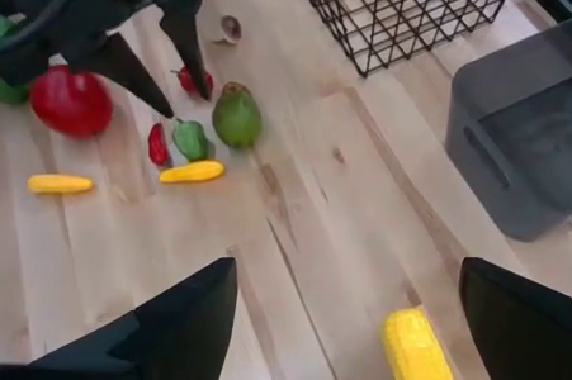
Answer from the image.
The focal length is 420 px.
Input: In the direction the fingers point, how far is the banana ahead of the jaws? Answer in metres.
Output: Around 0.127 m
Input: lateral offset of the banana from the end effector's fingertips. Answer in metres.
Output: 0.060 m right
